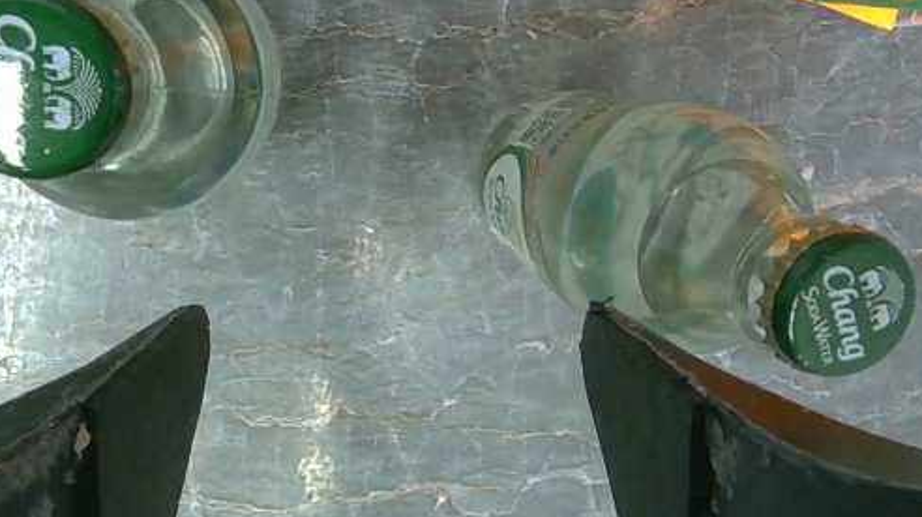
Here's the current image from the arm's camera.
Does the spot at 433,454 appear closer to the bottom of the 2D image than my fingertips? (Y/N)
Y

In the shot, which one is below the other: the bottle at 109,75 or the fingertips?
the fingertips

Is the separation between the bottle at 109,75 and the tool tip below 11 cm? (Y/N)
Y

